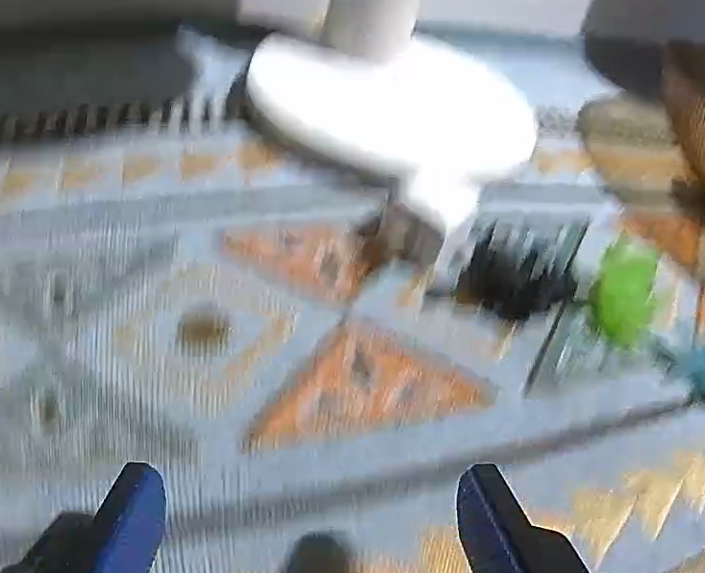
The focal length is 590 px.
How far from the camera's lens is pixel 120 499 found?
0.094 m

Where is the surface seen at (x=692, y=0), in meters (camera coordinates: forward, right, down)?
(0.418, 0.305, -0.256)

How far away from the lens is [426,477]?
0.166 m

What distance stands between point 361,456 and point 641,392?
0.387 ft

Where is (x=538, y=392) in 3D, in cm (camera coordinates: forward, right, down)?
(19.8, 6.5, 3.6)

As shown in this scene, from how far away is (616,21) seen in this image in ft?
1.385

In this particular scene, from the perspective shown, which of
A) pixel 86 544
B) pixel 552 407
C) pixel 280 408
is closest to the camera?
pixel 86 544

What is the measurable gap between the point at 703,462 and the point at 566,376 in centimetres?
6.7

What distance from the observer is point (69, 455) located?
0.146m

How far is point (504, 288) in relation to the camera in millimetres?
215

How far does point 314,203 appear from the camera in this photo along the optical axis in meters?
0.242

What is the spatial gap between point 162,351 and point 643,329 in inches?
7.54

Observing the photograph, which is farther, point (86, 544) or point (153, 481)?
point (153, 481)

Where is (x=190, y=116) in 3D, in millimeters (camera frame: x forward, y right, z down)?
(272, -77, -83)

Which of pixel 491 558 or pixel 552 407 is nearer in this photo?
pixel 491 558

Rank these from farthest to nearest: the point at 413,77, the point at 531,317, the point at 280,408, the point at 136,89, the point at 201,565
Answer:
the point at 413,77, the point at 136,89, the point at 531,317, the point at 280,408, the point at 201,565

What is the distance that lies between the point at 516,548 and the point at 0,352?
0.159m

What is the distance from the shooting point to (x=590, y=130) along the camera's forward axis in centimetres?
35.7

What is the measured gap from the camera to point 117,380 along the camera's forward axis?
0.167 metres

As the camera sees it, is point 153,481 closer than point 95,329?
Yes

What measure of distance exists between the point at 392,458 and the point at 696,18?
503 millimetres

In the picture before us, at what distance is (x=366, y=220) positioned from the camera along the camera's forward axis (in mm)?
241
